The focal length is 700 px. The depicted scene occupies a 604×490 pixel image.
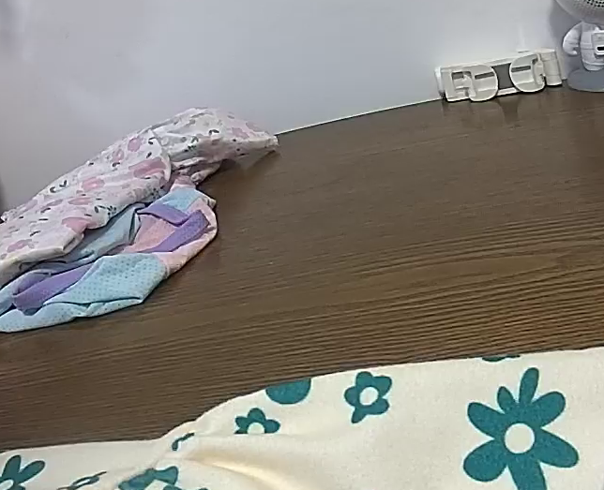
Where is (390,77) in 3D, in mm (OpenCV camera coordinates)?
(81, -156, 633)

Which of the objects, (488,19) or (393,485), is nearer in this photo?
(393,485)

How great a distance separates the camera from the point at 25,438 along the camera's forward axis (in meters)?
0.276

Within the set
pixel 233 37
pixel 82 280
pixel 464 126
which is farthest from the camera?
pixel 233 37

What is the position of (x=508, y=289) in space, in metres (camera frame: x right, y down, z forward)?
(0.084, 0.016, 0.279)

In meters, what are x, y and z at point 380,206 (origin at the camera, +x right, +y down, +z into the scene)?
(0.045, -0.023, 0.404)

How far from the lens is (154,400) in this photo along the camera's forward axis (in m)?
0.277

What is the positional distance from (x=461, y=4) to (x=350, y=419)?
50.6 cm

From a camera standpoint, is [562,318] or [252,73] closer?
[562,318]

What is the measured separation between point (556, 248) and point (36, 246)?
0.290 meters

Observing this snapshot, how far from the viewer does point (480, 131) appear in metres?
0.496

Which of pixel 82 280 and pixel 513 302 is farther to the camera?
pixel 82 280

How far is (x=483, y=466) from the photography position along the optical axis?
16.0cm

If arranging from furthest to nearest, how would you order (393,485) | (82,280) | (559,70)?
(559,70), (82,280), (393,485)

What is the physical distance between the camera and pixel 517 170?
0.406 m

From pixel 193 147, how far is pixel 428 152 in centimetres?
18.2

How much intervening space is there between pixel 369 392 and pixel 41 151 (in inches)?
24.90

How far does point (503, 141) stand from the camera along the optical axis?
1.520 feet

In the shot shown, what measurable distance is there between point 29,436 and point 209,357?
0.086 m

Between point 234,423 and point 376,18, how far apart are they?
500mm

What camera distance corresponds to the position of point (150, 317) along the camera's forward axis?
0.353m

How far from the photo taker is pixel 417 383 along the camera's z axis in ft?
0.599

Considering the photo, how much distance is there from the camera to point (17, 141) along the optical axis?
2.376 ft
